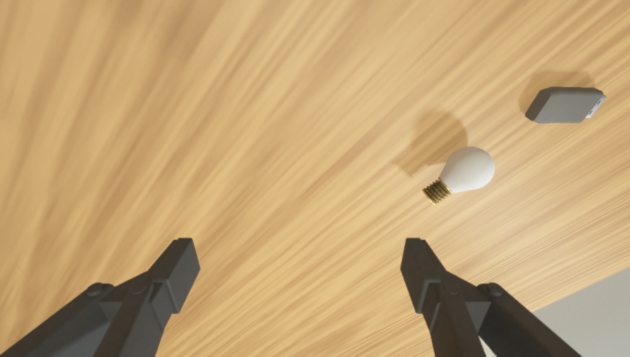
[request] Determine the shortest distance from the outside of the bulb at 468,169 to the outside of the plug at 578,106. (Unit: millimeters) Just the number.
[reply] 31
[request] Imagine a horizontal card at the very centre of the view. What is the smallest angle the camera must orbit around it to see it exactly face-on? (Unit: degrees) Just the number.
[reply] 42
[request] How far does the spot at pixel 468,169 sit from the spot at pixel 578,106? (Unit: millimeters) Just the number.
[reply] 75
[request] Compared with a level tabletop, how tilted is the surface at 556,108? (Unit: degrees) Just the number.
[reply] 0
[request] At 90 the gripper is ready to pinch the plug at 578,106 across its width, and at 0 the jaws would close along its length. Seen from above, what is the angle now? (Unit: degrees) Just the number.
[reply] 6
